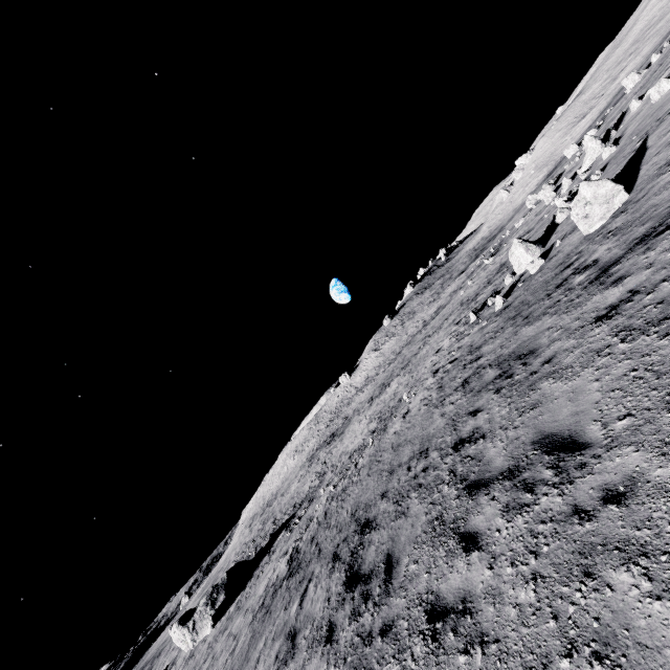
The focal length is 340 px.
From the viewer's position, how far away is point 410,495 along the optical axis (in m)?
8.44

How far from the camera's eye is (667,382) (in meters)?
3.87

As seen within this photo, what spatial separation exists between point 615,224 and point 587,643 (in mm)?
10336

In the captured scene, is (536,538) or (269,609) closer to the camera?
(536,538)

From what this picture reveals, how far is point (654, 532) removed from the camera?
9.40 ft

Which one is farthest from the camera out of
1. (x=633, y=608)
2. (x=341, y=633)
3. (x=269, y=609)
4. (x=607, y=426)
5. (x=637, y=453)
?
(x=269, y=609)

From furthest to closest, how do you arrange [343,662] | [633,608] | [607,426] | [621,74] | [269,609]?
[621,74] > [269,609] > [343,662] > [607,426] > [633,608]

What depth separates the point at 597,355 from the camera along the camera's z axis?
5559 mm

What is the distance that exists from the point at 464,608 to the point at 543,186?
118ft

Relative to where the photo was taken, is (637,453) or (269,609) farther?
(269,609)

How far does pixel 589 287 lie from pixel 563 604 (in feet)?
23.2

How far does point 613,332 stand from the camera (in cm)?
560

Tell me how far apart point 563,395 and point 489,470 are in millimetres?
1810

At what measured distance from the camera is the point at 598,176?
50.9ft

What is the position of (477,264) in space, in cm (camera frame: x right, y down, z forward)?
(1982, -980, 4647)

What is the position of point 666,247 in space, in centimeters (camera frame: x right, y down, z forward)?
(593, -157, 600)

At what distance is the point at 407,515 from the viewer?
25.3 feet

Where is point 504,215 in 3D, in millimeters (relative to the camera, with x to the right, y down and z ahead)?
(37536, -26612, 74375)

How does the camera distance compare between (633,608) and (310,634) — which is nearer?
(633,608)

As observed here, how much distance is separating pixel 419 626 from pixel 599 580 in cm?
275

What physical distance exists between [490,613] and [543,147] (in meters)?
90.3

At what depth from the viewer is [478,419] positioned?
8094 millimetres

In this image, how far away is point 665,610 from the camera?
7.97ft
